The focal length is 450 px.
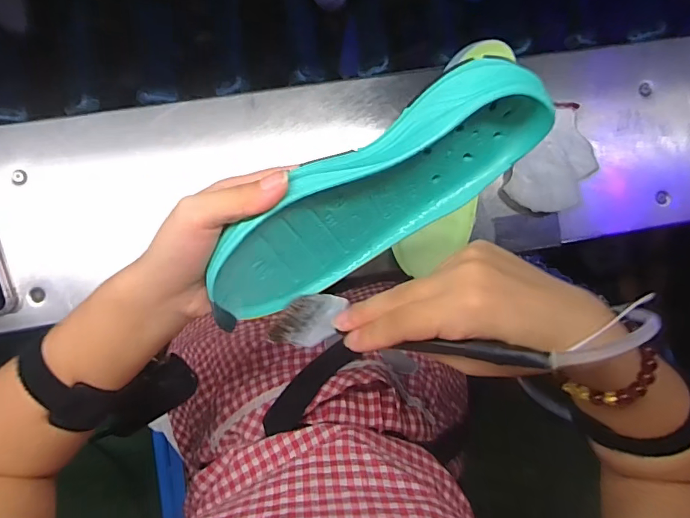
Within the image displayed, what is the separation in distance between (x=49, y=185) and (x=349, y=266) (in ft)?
1.402

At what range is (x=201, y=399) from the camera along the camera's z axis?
0.502m

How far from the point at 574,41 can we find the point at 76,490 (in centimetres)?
84.2

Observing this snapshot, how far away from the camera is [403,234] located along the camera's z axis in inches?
11.92

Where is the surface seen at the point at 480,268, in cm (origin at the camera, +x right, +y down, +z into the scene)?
(6.8, 0.5, 22.5)

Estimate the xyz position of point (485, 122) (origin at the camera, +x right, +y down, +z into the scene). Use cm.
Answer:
(8.5, -8.3, 27.3)

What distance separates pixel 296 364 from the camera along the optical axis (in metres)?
0.448

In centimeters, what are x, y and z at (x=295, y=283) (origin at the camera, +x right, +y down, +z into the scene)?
(-3.4, 1.6, 30.3)

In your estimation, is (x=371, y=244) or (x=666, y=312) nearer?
(x=371, y=244)

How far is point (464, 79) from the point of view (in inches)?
9.80

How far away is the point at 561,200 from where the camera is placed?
1.799 feet

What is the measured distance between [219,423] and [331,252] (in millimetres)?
239

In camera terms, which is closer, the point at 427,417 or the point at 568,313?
the point at 568,313

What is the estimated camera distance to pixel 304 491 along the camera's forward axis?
0.302 metres

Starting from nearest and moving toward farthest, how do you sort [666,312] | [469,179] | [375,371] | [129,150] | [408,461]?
[469,179] → [408,461] → [375,371] → [129,150] → [666,312]

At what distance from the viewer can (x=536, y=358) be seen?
0.674 ft

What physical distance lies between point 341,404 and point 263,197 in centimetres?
24.8

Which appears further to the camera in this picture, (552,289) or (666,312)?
(666,312)

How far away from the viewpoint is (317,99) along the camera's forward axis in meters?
0.550

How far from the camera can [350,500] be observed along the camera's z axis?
0.294 metres

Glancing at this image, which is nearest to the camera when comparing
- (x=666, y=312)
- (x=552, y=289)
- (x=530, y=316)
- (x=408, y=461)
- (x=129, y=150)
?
(x=530, y=316)

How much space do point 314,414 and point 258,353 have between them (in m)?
0.093

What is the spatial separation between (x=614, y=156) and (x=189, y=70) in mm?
579
